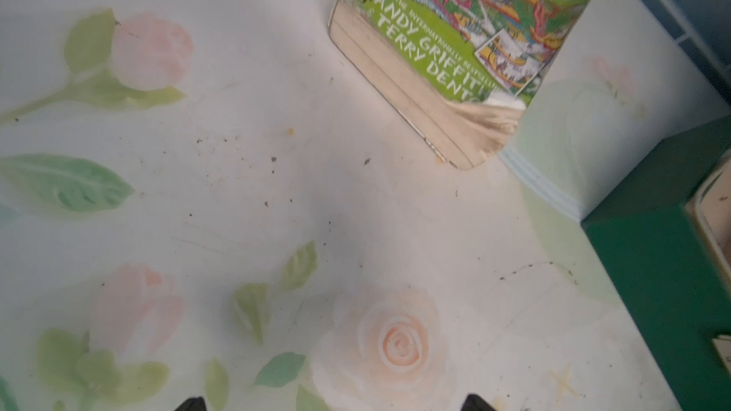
### I need the book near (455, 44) at the printed peach rose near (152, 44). Do I move it left or right in the picture?
(a) right
(b) left
b

### do the fingertips undershoot the book when the gripper goes 7 centimetres forward?
(a) No
(b) Yes
b

